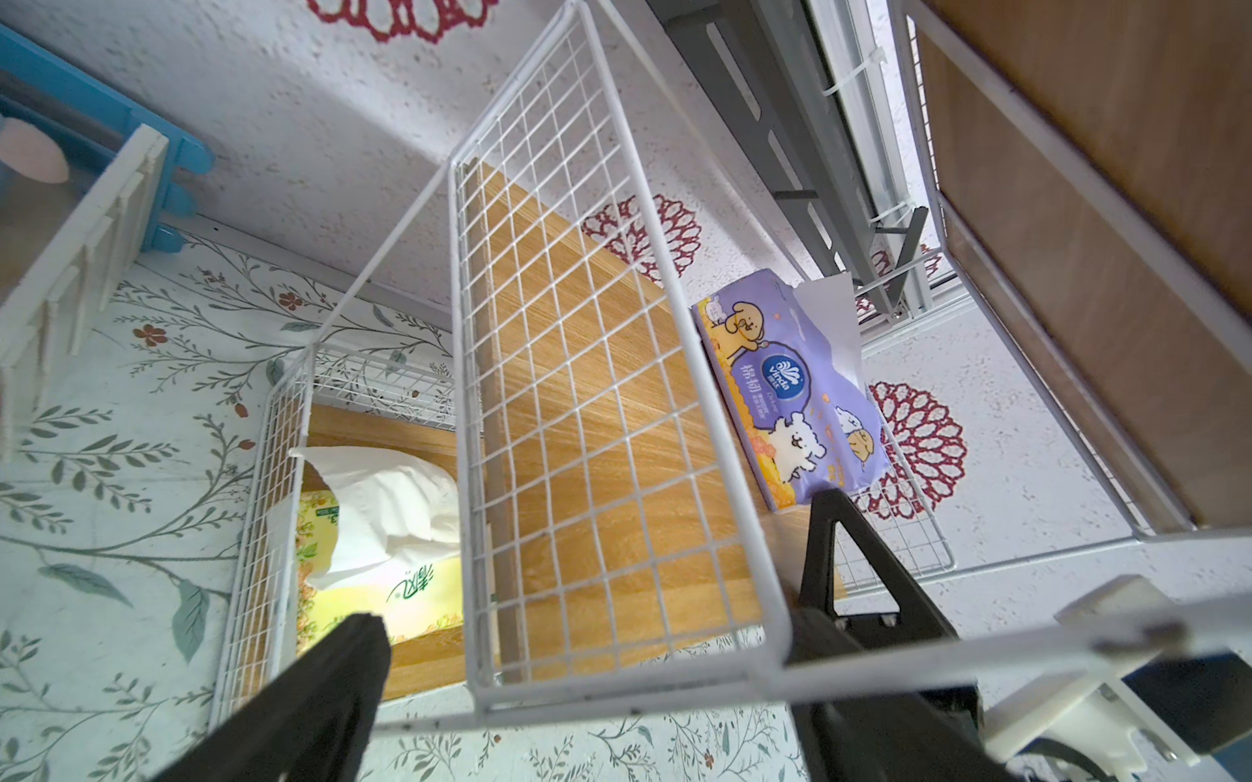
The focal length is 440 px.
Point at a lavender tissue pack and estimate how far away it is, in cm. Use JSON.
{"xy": [806, 419], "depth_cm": 25.3}
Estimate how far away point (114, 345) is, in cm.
27.0
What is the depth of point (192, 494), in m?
0.268
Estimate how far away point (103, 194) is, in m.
0.207
